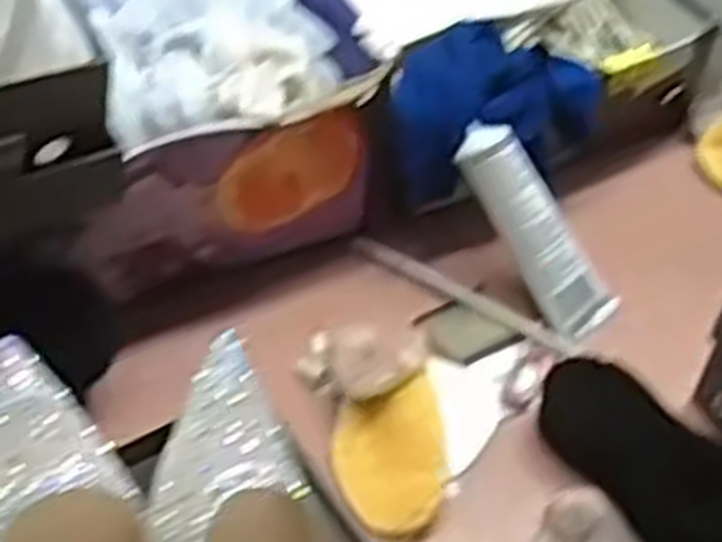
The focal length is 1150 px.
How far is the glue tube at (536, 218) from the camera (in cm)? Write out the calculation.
Edge pixels: (468, 127), (594, 328)
Real size ≈ 15.1 cm
Size in the image = √((594 − 468)² + (328 − 127)²) = 237 px
Depth = focal length × real size ÷ size in the image = 1150 × 15.1 ÷ 237 = 73.3 cm
